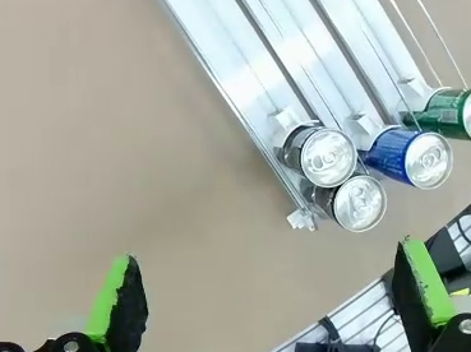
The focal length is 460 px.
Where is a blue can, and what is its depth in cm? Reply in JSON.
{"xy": [416, 158], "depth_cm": 39.1}
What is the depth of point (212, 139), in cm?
50.8
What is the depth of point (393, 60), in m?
0.526
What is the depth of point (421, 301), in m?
0.110
